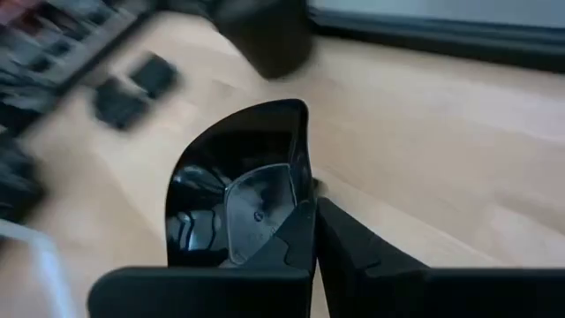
the spot at (26, 193) range from camera	0.385 m
lens-to-spot at (91, 192) distance	0.373 m
farther from viewpoint the spot at (234, 56) vs the spot at (529, 88)	the spot at (234, 56)
